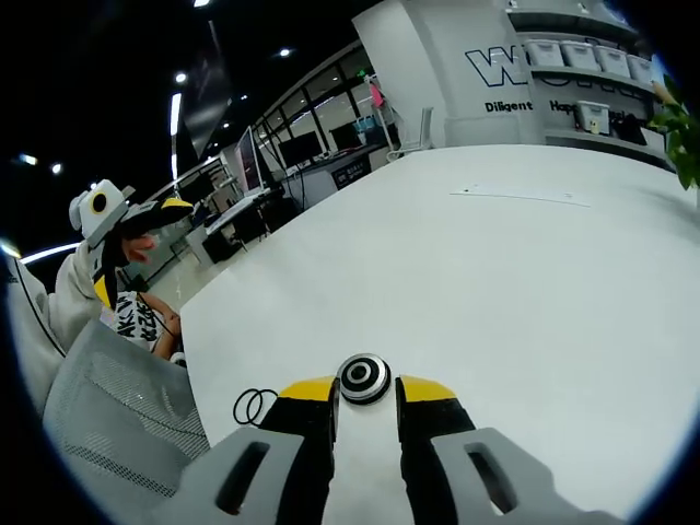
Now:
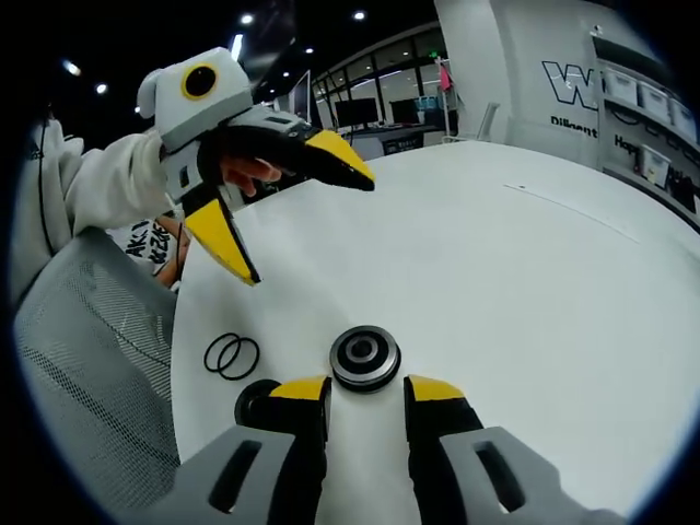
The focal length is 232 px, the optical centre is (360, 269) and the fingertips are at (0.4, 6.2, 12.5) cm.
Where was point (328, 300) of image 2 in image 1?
[317, 336]
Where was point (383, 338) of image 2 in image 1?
[374, 361]
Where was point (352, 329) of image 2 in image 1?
[350, 358]
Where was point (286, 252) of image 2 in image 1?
[268, 300]
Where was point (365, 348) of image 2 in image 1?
[361, 371]
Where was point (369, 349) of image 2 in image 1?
[364, 372]
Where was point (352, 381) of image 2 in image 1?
[354, 397]
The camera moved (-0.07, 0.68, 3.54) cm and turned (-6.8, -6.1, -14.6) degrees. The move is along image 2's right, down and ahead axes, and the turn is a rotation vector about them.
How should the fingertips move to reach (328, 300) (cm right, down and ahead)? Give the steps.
In image 1: (317, 336)
Lens distortion: small
With the camera's turn undone = (317, 336) rotated by (6.8, 6.1, 14.6) degrees = (331, 297)
Disparity in x = 331 − 328 = 3 px, too small to triangulate
Estimated depth ≈ 20.3 cm
Right of the camera = (x − centre x) × depth / focal length = (328 − 360) × 20.3 / 232 = -2.8 cm
Down from the camera = (y − centre y) × depth / focal length = (300 − 269) × 20.3 / 232 = 2.7 cm
From the fingertips = (right, down, depth) − fingertips = (-2.8, 2.7, 20.3) − (0.4, 6.2, 12.5) = (-3.2, -3.5, 7.8) cm
Between the fingers? no
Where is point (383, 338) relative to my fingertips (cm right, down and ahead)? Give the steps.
In image 1: (374, 361)
Lens distortion: small
With the camera's turn undone = (374, 361) rotated by (6.8, 6.1, 14.6) degrees = (378, 335)
Disparity in x = 378 − 383 = -5 px, too small to triangulate
Estimated depth ≈ 13.7 cm
Right of the camera = (x − centre x) × depth / focal length = (383 − 360) × 13.7 / 232 = 1.4 cm
Down from the camera = (y − centre y) × depth / focal length = (338 − 269) × 13.7 / 232 = 4.1 cm
From the fingertips = (right, down, depth) − fingertips = (1.4, 4.1, 13.7) − (0.4, 6.2, 12.5) = (1.0, -2.1, 1.2) cm
Between the fingers? no
